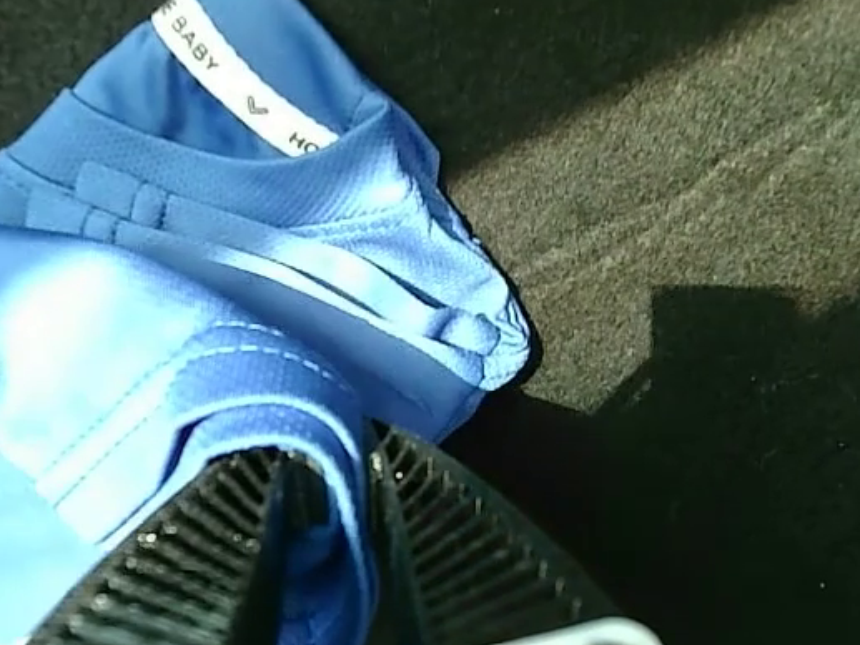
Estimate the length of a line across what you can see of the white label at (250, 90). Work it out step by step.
Physical size ≈ 4.6 cm
Edge pixels: (165, 5), (311, 152)
Size in pixels = √((311 - 165)² + (152 - 5)²) = 207 px
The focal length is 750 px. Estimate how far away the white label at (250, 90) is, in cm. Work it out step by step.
Distance from the camera = focal length × physical size / size in pixels = 750 × 4.6 / 207 = 16.7 cm
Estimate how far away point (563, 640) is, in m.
0.08
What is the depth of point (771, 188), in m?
0.17
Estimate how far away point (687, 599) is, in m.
0.20
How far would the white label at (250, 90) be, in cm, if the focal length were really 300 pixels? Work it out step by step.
Distance from the camera = focal length × physical size / size in pixels = 300 × 4.6 / 207 = 6.7 cm
